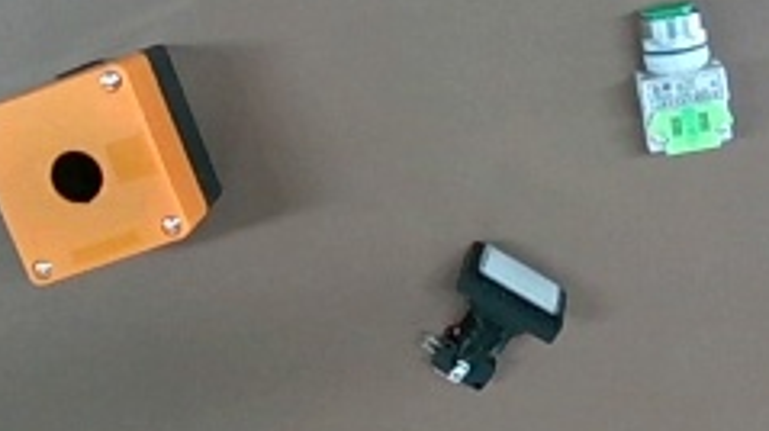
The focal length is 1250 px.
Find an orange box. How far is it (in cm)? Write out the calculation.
Pixel: (94, 159)
Edge pixels: (61, 79), (130, 255)
Size in pixels = sqrt((130 - 61)^2 + (255 - 79)^2) = 189 px
Physical size: about 7.7 cm
Distance = focal length * physical size / size in pixels = 1250 * 7.7 / 189 = 50.9 cm
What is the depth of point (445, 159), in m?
0.570
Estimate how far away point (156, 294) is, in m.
0.580
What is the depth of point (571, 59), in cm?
56.2
